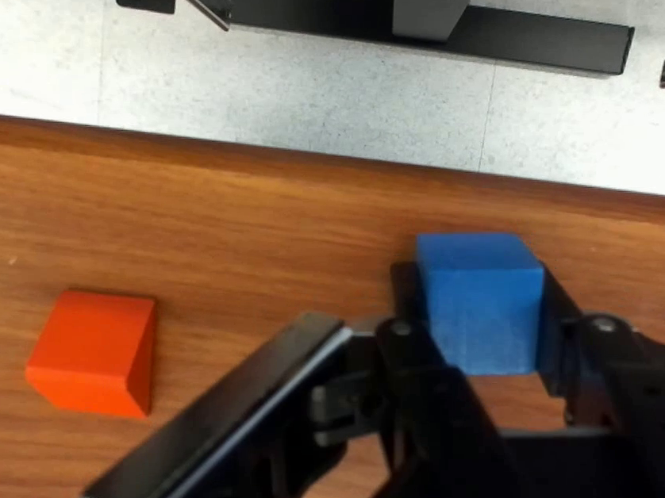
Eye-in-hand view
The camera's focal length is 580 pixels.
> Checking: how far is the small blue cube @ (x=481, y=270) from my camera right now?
14.3 cm
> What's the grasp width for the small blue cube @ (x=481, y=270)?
2.9 cm
